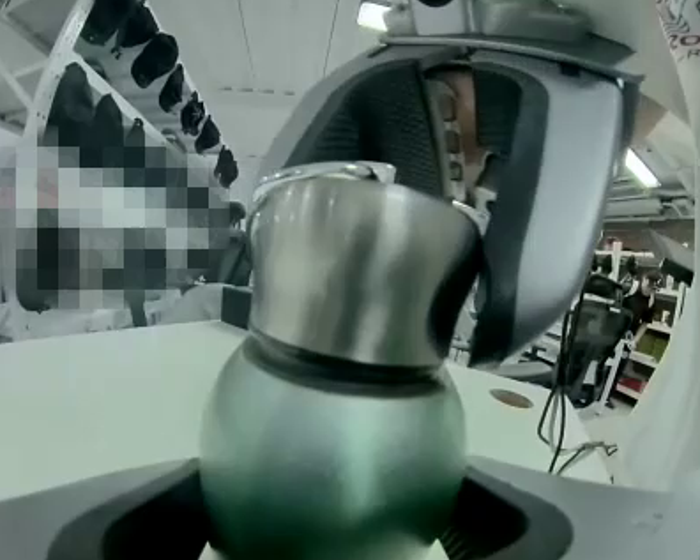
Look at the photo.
- Please report the distance between the lens and the travel cup at (x=331, y=433).
A: 2.7 cm B: 5.7 cm
- B: 5.7 cm
- Looking at this photo, what's the depth of the surface at (x=382, y=398)?
A: 2.8 cm B: 4.2 cm C: 1.9 cm D: 6.3 cm
- D: 6.3 cm
- How far does the surface at (x=327, y=456) lie from the point of view of this shot?
A: 3.9 cm B: 5.5 cm
- B: 5.5 cm
- If you stretched a string from the surface at (x=373, y=403) straight to the travel cup at (x=331, y=433), how long would it be in centimeters?
- 1.3 cm
- Between the surface at (x=502, y=453) and the surface at (x=373, y=403), which is at greater depth?
A: the surface at (x=373, y=403) B: the surface at (x=502, y=453)
- B: the surface at (x=502, y=453)
- Estimate the distance that separates the surface at (x=502, y=453) and the surface at (x=99, y=377).
A: 179.8 cm B: 18.3 cm C: 84.0 cm D: 39.2 cm
- D: 39.2 cm
